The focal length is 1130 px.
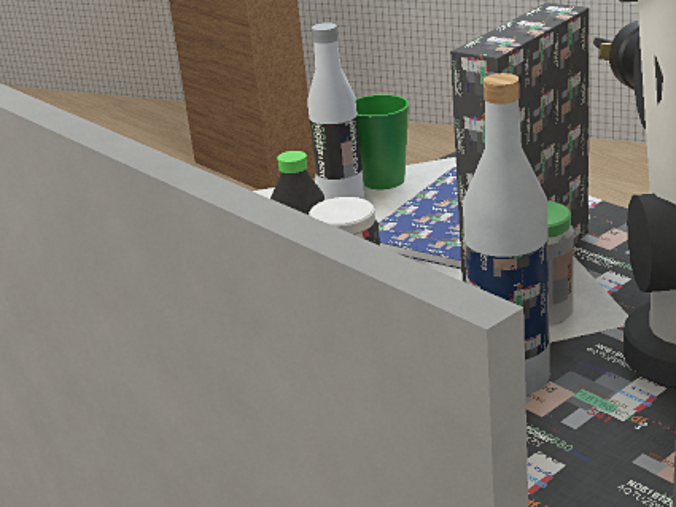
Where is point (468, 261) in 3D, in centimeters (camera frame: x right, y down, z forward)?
(11.8, 0.7, 101.5)

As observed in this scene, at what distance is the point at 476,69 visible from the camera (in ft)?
3.587

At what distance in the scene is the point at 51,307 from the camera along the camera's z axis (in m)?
0.720

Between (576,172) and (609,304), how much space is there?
0.564 feet

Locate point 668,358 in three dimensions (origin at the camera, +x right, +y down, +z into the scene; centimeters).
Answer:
(30.6, 9.8, 102.2)

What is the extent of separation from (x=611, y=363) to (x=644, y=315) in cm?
5.8

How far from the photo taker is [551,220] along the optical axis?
3.631ft

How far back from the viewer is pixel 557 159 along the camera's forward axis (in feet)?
4.010

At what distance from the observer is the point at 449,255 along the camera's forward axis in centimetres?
129.0

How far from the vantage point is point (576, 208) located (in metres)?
1.289

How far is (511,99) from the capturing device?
3.087 ft

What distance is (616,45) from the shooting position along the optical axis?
3.779ft

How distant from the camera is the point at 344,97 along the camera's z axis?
55.09 inches

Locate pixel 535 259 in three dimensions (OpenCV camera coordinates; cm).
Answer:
(17.5, 0.6, 99.2)

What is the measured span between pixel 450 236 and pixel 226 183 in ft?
2.676
